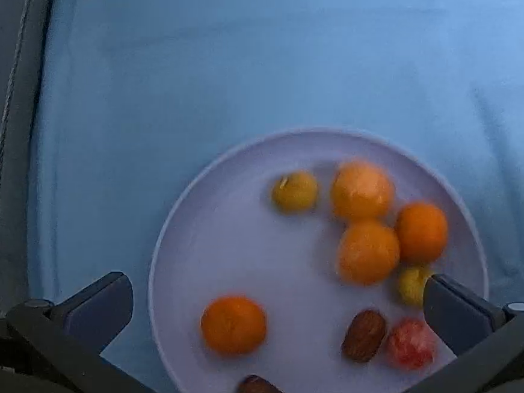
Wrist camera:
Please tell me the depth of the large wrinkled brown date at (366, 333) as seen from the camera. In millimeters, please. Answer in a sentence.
It's about 239 mm away.
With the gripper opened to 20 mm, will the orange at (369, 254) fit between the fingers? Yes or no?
No
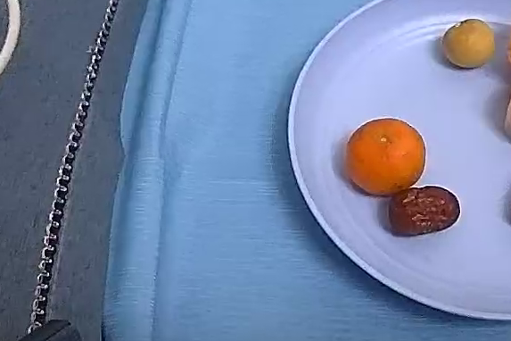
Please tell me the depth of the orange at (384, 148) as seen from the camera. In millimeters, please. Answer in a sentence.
It's about 301 mm away.
